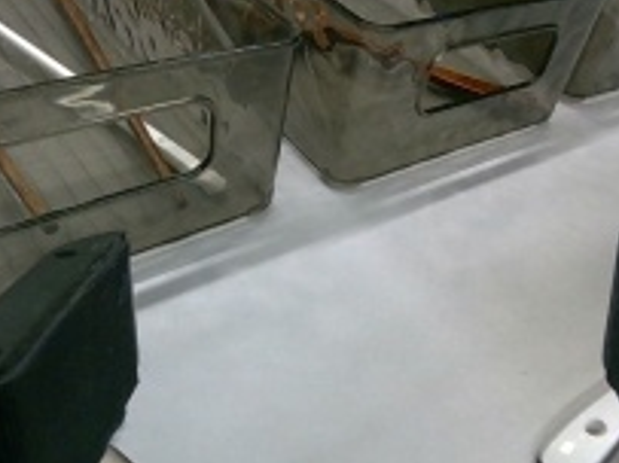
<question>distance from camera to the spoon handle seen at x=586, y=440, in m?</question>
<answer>0.210</answer>
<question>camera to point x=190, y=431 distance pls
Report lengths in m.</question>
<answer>0.192</answer>
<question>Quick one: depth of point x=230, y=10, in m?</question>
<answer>0.253</answer>
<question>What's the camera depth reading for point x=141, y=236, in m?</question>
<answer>0.233</answer>
